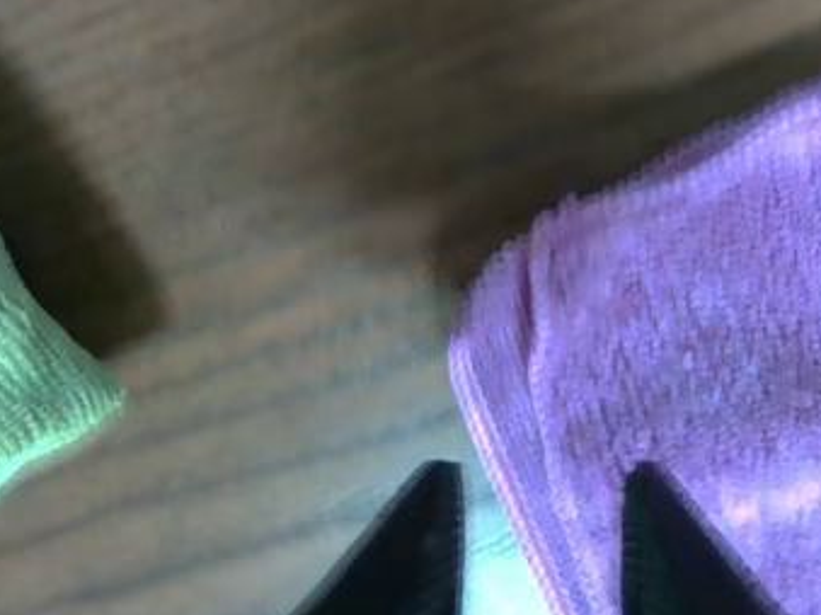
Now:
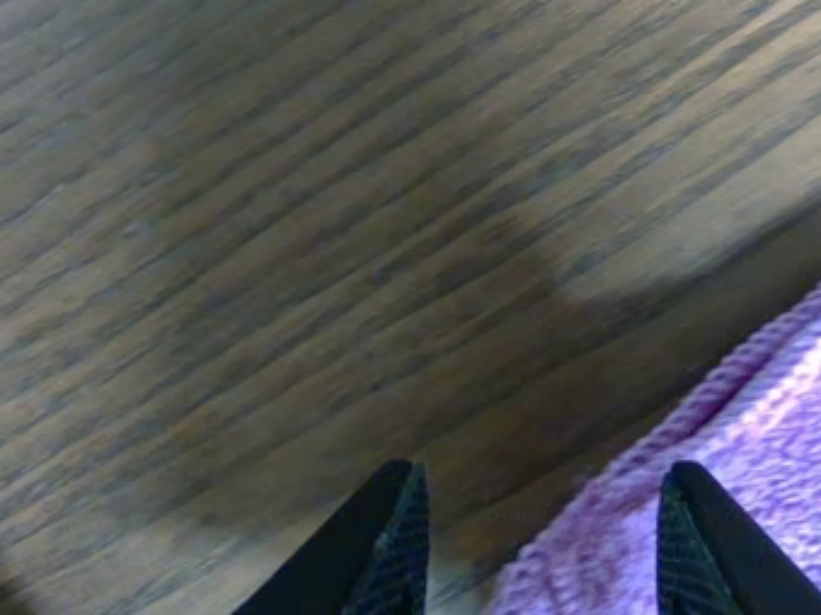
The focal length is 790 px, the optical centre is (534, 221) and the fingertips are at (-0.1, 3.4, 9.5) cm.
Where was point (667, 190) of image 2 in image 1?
[662, 22]
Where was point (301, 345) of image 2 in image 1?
[367, 89]
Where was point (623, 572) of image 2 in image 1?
[579, 284]
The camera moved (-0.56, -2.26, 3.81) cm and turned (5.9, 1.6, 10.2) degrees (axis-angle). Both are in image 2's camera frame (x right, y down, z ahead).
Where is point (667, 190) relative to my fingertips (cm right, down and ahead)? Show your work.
Same point in image 1: (662, 22)
Lens distortion: small
With the camera's turn undone = (662, 22) rotated by (-5.9, -1.6, -10.2) degrees = (608, 90)
Disparity in y = 90 − 190 = -100 px
Pixels from centre = 90 − 221 = -131 px
Depth = (focal length × move down − pixels from centre × move ahead) ÷ disparity = (790 × (-2.26) − (-131) × 3.81) ÷ (-100) = (-1785.4 − (-499.11)) ÷ (-100) = -1286.29 ÷ (-100) = 12.9 cm
Right of the camera = (x − centre x) × depth ÷ focal length = (667 − 534) × 12.9 ÷ 790 = 2.2 cm
Down from the camera = (y − centre y) × depth ÷ focal length = (190 − 221) × 12.9 ÷ 790 = -0.5 cm
From the fingertips = (right, down, depth) − fingertips = (2.2, -0.5, 12.9) − (-0.1, 3.4, 9.5) = (2.3, -3.9, 3.4) cm
Between the fingers? no
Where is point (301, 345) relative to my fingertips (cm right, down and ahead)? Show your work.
Same point in image 1: (367, 89)
Lens distortion: small
With the camera's turn undone = (367, 89) rotated by (-5.9, -1.6, -10.2) degrees = (332, 204)
Disparity in y = 204 − 345 = -141 px
Pixels from centre = 204 − 221 = -17 px
Depth = (focal length × move down − pixels from centre × move ahead) ÷ disparity = (790 × (-2.26) − (-17) × 3.81) ÷ (-141) = (-1785.4 − (-64.77)) ÷ (-141) = -1720.63 ÷ (-141) = 12.2 cm
Right of the camera = (x − centre x) × depth ÷ focal length = (301 − 534) × 12.2 ÷ 790 = -3.6 cm
Down from the camera = (y − centre y) × depth ÷ focal length = (345 − 221) × 12.2 ÷ 790 = 1.9 cm
From the fingertips = (right, down, depth) − fingertips = (-3.6, 1.9, 12.2) − (-0.1, 3.4, 9.5) = (-3.5, -1.5, 2.7) cm
Between the fingers? no
